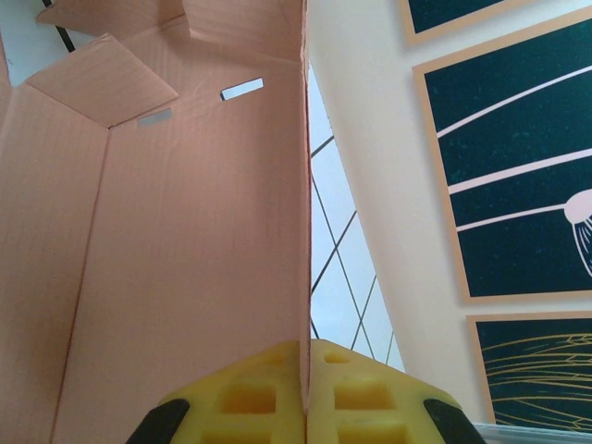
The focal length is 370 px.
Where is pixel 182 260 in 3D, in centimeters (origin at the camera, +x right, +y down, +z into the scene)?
(-4.4, 1.3, 14.2)

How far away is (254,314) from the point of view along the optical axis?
0.131 m

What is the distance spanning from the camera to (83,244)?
0.151 meters

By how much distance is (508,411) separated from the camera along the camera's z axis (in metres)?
0.572

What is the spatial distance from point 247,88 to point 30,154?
88mm

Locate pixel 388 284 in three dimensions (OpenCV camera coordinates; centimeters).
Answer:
(13.7, 8.6, 53.5)

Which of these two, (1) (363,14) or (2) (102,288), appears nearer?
(2) (102,288)

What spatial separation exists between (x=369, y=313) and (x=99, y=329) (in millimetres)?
369

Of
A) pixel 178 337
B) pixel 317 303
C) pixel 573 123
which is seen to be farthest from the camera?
pixel 573 123

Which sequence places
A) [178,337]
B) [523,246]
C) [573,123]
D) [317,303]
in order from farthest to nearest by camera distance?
1. [523,246]
2. [573,123]
3. [317,303]
4. [178,337]

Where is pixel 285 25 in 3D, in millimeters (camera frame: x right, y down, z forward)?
(-4, -79, 143)

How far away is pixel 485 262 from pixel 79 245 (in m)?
0.478

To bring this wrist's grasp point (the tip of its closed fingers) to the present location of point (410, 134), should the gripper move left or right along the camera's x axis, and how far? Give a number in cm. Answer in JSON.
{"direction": "right", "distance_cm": 13.8}

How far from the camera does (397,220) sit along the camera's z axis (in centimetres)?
49.9

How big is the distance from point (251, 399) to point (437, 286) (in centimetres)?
49.9

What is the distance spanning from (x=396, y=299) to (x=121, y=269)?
0.465 meters

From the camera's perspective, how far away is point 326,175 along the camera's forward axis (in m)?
0.405

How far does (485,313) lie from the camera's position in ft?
1.684

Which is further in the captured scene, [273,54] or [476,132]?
[476,132]

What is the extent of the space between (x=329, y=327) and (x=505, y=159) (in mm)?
282

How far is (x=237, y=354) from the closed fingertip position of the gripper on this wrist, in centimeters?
4.3

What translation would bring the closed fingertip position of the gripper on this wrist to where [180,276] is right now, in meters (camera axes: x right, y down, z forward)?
(-0.046, -0.015, 0.048)

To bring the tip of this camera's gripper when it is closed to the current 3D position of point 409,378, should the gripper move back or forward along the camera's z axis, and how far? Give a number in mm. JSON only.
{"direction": "back", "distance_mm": 24}

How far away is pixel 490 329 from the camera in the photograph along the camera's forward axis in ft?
1.710

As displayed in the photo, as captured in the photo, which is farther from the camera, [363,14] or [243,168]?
[363,14]

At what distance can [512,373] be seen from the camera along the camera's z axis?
53.9 centimetres

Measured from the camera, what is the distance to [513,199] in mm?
435
